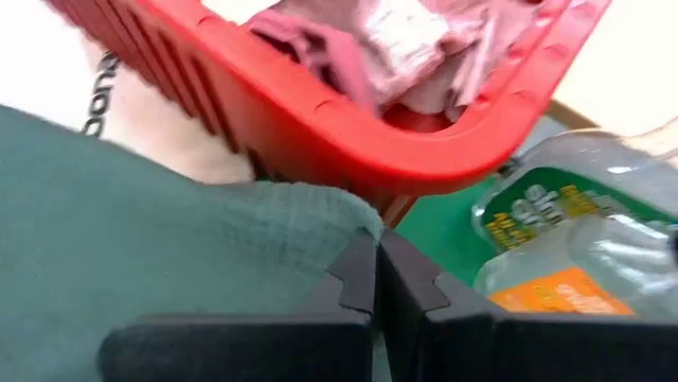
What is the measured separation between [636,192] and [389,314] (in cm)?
20.6

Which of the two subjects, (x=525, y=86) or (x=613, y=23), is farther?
(x=613, y=23)

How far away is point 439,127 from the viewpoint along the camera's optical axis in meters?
0.365

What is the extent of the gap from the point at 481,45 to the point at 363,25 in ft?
0.448

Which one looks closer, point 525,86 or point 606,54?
point 525,86

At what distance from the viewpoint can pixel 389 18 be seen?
30.7 centimetres

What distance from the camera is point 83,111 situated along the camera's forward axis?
350 mm

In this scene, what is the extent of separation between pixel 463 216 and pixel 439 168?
24.7 cm

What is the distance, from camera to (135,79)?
37.4 centimetres

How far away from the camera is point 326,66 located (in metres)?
0.288

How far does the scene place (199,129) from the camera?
35.3 cm

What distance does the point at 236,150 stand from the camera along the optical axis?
1.090 ft

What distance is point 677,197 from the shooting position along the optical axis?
198 millimetres

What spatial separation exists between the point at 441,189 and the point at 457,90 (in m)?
0.251

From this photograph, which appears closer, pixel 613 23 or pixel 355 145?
pixel 355 145

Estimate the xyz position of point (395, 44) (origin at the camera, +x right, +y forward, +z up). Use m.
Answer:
(0.051, 0.303, 0.130)

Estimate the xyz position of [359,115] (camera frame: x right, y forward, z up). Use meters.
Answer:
(0.008, 0.130, 0.029)

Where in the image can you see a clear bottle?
(551, 244)
